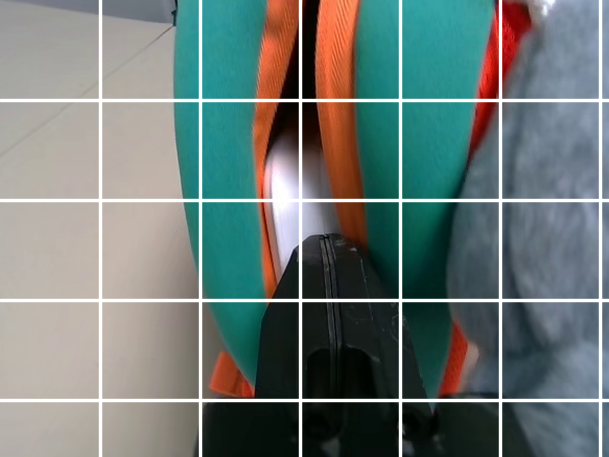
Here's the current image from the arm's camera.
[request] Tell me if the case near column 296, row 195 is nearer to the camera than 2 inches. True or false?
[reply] False.
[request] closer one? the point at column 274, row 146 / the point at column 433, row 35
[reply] point at column 433, row 35
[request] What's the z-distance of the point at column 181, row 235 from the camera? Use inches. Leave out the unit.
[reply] 12.9
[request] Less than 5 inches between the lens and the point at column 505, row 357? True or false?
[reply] True.
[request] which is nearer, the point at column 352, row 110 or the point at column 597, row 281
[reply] point at column 597, row 281
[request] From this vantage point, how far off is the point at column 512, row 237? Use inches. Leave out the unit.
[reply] 3.4
